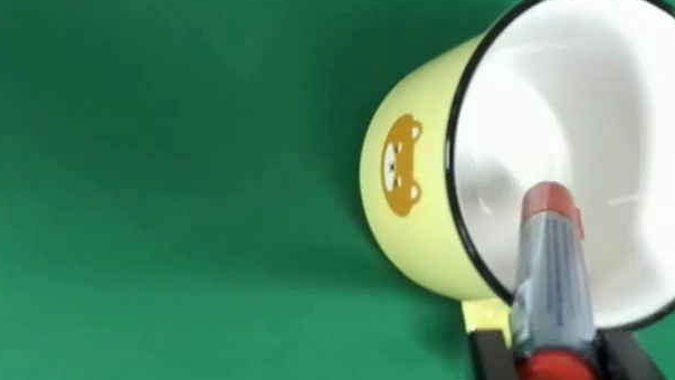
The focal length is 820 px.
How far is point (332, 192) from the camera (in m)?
0.279
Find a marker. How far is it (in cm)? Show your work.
Position in the image: (552, 316)
Edges: (511, 315), (590, 304)
Size in the image = √((590 - 511)² + (315 - 304)²) = 80 px
Physical size ≈ 1.8 cm
Depth = focal length × physical size / size in the image = 820 × 1.8 / 80 = 18.4 cm
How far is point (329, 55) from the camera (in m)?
0.275
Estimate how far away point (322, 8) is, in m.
0.273
